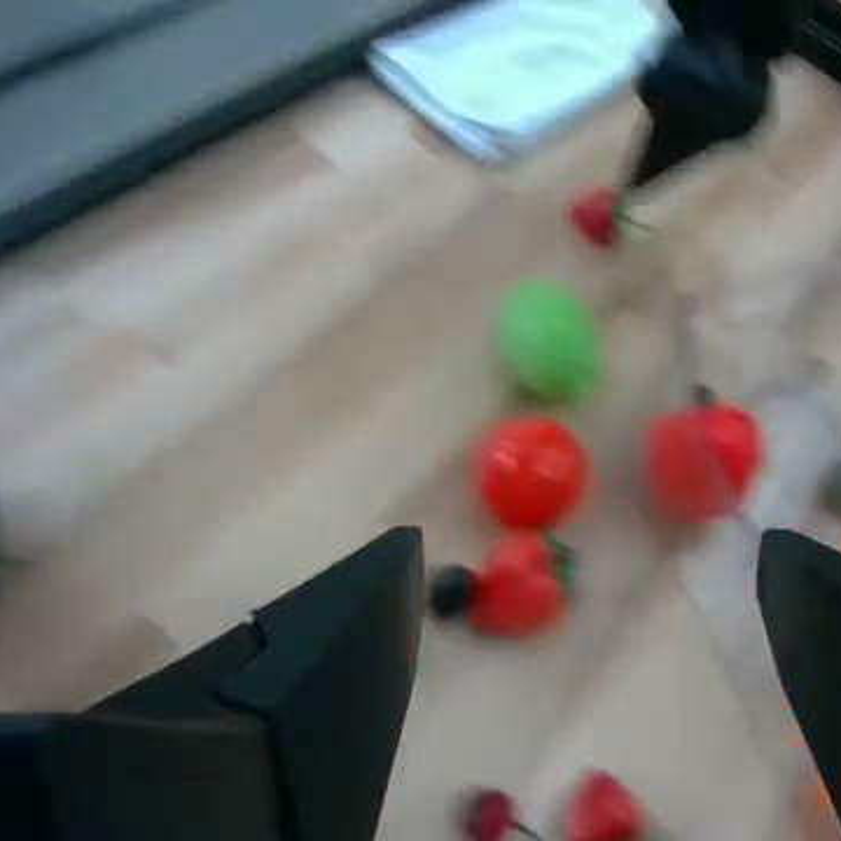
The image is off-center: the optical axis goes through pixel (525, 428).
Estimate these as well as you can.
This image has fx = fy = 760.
**How is the red cherry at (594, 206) positioned relative to the gripper's fingertips? Answer with x, y, z in inches, where the camera axes are x forward, y left, z up.**
[13.7, -1.3, 6.0]

